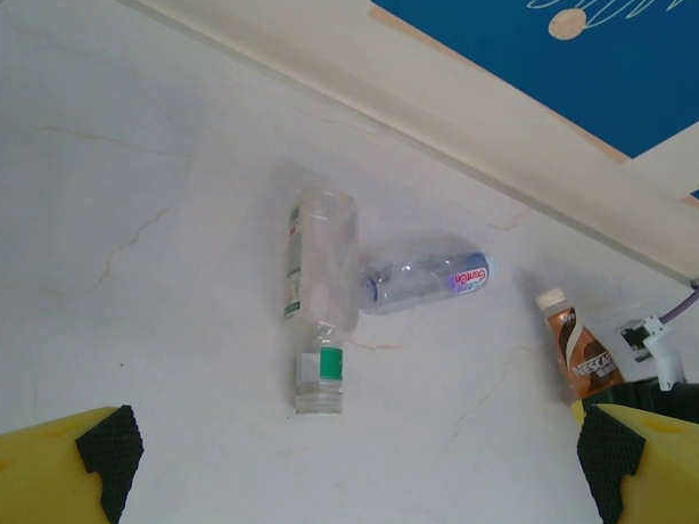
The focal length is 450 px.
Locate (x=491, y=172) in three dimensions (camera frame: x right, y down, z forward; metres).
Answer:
(0.210, -0.132, 0.662)

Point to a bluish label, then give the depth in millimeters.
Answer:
(470, 278), 491 millimeters

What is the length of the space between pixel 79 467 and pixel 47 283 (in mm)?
335

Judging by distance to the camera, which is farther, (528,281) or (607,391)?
(528,281)

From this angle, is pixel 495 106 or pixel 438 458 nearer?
pixel 438 458

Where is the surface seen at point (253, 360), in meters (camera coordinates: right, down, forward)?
(-0.086, 0.088, 0.400)

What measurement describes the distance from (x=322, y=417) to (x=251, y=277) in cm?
14.7

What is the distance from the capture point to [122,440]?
0.09 m

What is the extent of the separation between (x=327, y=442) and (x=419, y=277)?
18.3cm

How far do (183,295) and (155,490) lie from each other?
15.4 centimetres

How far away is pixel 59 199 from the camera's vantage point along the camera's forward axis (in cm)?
37.7

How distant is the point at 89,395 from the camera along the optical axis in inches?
13.14

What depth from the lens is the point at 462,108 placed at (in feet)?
1.89

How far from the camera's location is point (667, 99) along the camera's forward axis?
522mm

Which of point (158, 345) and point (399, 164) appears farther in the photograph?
point (399, 164)

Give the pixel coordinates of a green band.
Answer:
(331, 363)

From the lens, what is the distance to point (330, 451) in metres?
0.40

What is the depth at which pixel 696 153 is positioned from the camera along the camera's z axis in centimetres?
58.4

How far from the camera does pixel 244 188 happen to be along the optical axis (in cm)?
46.3
